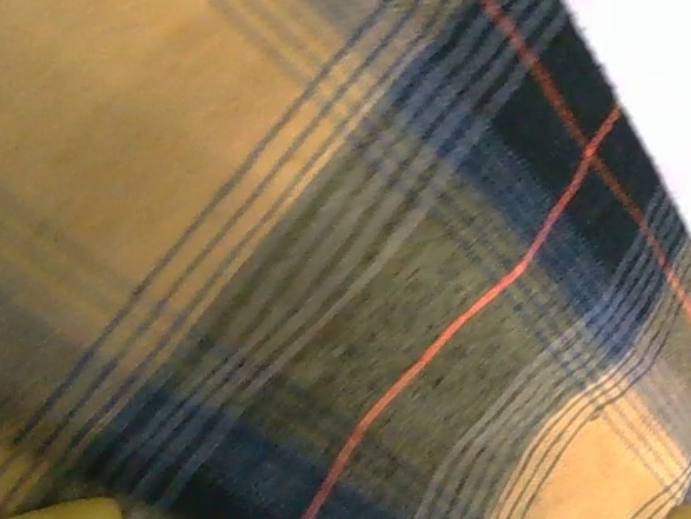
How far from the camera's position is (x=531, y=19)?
0.363 feet

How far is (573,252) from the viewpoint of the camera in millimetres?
123

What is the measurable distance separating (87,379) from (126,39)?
0.043 meters

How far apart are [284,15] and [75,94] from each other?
0.029 metres

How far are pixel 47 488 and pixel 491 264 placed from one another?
0.250ft

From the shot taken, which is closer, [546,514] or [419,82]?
[419,82]

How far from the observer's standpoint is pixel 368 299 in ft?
0.345

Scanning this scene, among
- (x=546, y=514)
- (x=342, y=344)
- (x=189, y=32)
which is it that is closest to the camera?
(x=189, y=32)

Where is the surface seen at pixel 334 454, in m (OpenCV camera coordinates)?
(-0.002, 0.033, 0.109)

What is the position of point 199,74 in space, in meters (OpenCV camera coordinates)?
(-0.018, -0.024, 0.086)

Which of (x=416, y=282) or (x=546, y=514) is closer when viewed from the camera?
(x=416, y=282)

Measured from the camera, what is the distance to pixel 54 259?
0.082m

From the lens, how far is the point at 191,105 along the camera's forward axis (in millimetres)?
87

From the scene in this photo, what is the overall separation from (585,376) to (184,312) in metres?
0.085

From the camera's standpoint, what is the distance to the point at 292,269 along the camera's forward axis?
0.322ft

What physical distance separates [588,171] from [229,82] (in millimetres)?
69

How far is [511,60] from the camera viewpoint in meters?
0.110

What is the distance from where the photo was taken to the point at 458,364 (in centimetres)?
11.7

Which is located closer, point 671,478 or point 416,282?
point 416,282

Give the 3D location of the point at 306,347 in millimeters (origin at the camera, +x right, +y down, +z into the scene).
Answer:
(-6, 14, 102)

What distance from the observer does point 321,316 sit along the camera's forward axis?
102 millimetres

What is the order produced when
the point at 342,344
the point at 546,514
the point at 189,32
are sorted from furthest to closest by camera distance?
the point at 546,514, the point at 342,344, the point at 189,32
